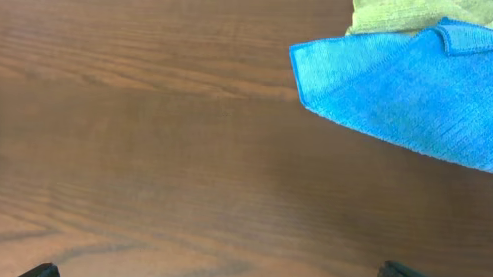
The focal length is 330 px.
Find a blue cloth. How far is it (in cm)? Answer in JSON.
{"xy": [433, 90], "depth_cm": 31.9}
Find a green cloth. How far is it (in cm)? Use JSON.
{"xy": [391, 10], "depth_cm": 34.3}
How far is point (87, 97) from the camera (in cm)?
38.9
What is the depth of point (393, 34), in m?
0.357
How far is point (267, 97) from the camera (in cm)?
36.3
